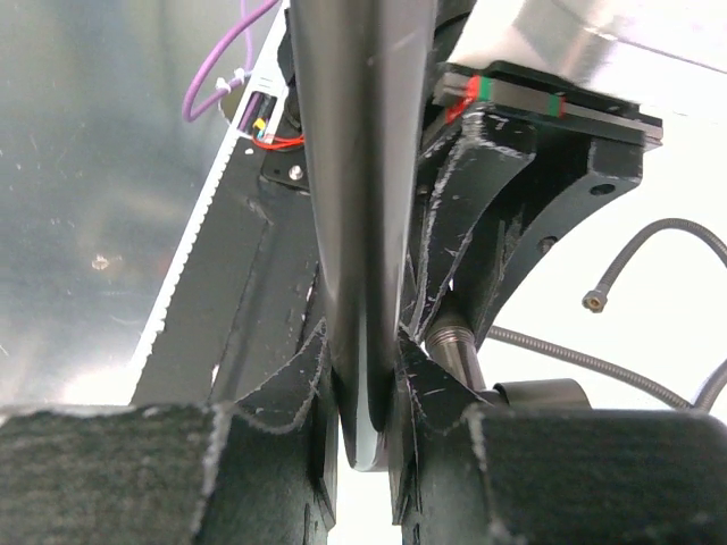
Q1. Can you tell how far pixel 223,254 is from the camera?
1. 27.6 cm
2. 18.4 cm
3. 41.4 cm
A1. 3. 41.4 cm

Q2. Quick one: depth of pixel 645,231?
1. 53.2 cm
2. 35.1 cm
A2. 1. 53.2 cm

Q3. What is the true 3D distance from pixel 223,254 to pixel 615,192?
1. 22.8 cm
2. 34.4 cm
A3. 2. 34.4 cm

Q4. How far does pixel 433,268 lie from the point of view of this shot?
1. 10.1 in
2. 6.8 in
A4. 2. 6.8 in

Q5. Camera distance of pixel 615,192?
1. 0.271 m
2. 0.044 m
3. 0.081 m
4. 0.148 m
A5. 4. 0.148 m

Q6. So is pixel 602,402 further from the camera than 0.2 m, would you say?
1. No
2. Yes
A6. 2. Yes

